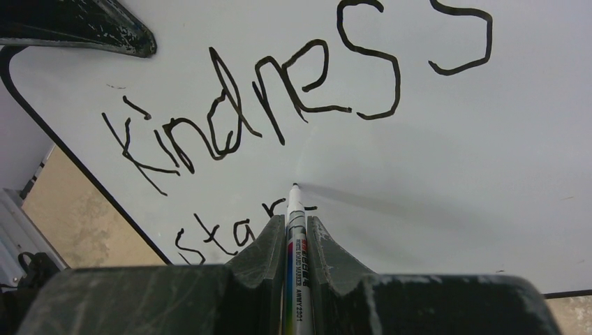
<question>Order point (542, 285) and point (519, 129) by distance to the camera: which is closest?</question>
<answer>Point (519, 129).</answer>
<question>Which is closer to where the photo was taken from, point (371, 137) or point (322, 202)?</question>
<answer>Point (371, 137).</answer>
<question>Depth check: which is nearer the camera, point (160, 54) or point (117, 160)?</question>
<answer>Point (160, 54).</answer>
